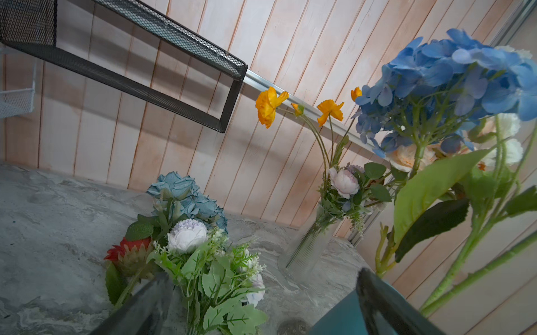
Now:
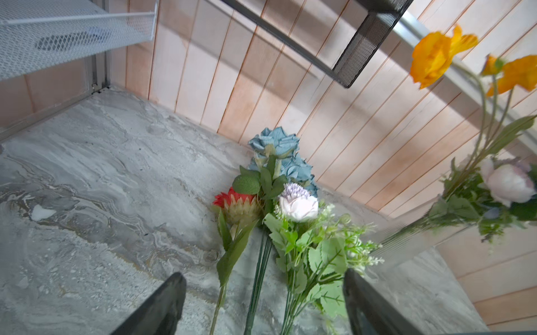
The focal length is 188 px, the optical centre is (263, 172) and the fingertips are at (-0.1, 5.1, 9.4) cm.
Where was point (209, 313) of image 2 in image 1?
out of view
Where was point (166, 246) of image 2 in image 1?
[37, 322]
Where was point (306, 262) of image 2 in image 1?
[201, 289]
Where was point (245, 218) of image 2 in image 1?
[143, 265]
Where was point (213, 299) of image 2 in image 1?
out of view
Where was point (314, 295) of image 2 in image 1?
[213, 321]
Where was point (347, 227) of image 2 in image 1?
[237, 245]
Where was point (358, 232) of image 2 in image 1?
[244, 247]
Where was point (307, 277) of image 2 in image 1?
[201, 304]
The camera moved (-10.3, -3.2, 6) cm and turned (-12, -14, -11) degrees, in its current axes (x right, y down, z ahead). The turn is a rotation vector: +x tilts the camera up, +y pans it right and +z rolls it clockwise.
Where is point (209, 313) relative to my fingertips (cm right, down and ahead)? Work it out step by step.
Same point in image 1: out of view, so can't triangulate
Estimated depth ≈ 24.2 cm
Right of the camera ≈ -6.9 cm
Down from the camera ≈ 17.0 cm
From the fingertips = (right, down, depth) - fingertips = (-6.9, 17.0, 24.2) - (-0.1, 5.1, 9.4) = (-6.8, 11.9, 14.8) cm
Would the fingertips close on that exact spot? no
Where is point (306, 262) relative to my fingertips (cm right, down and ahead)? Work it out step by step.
Same point in image 1: (201, 289)
Lens distortion: small
With the camera's turn undone = (201, 289) rotated by (12, 14, 11) degrees = (238, 228)
Parallax in x = 238 - 306 = -68 px
Pixels from centre = 238 - 263 = -25 px
Depth = (focal length · move right - pixels from centre · move ahead) / parallax = (188 · (-10.3) - (-25) · 6) / (-68) = (-1936.4 - (-150)) / (-68) = -1786.4 / (-68) = 26.3 cm
Right of the camera ≈ 6.1 cm
Down from the camera ≈ 11.7 cm
From the fingertips = (right, down, depth) - fingertips = (6.1, 11.7, 26.3) - (-0.1, 5.1, 9.4) = (6.2, 6.6, 16.9) cm
Would the fingertips close on that exact spot? no
